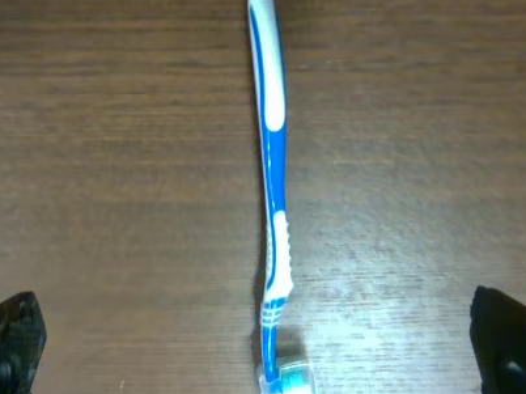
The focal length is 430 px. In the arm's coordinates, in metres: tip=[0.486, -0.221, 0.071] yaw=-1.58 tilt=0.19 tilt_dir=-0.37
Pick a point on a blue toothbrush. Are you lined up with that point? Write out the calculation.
Blue toothbrush: pixel (285, 378)
Where the gripper would land: (233, 198)
Error right in the image ≈ 0.022 m
Error up in the image ≈ -0.077 m
Image right, in the arm's axes = (cos(yaw), sin(yaw)) = (cos(-1.58), sin(-1.58)) = (-0.009, -1.000)
Image up, in the arm's axes = (-sin(yaw), cos(yaw)) = (1.000, -0.009)
Move = error right × image right + error up × image up = 0.022 × (-0.009, -1.000) + (-0.077) × (1.000, -0.009) = (-0.077, -0.021) m
New position = tip + move = (0.486, -0.221) + (-0.077, -0.021) = (0.409, -0.242) m
Length of the move = √((-0.077)² + (-0.021)²) = 0.080 m
Lined up (within 0.02 m)? 0.080 ≥ 0.02, so no
